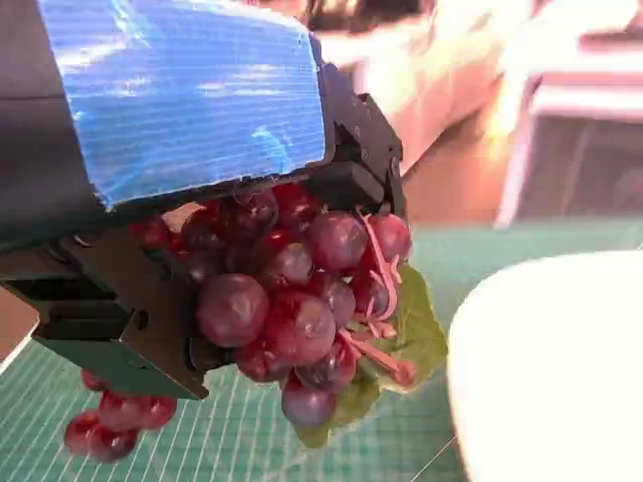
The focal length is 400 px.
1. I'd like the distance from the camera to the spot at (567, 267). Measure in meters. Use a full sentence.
Looking through the camera, the spot at (567, 267) is about 0.249 meters away.
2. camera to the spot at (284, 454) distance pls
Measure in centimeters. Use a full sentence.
Looking through the camera, the spot at (284, 454) is about 21.1 centimeters away.
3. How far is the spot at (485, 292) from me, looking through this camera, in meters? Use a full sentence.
The spot at (485, 292) has a depth from the camera of 0.232 meters.
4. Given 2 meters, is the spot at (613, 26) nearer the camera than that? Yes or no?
Yes
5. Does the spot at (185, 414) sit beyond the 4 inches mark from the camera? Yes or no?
Yes
